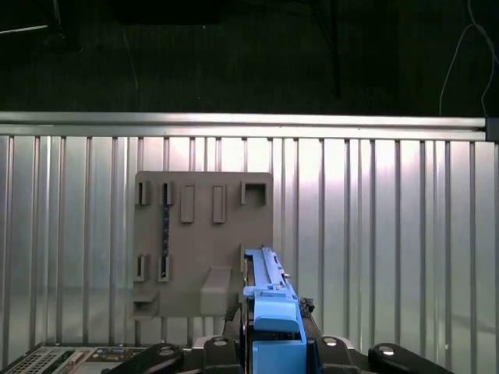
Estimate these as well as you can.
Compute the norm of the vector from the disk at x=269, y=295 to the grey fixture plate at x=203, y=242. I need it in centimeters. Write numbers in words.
thirty-three centimetres
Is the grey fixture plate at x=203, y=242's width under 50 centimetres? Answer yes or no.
yes
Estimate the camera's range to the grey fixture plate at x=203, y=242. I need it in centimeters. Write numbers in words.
forty-six centimetres
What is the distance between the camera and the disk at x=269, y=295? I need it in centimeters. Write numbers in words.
fourteen centimetres
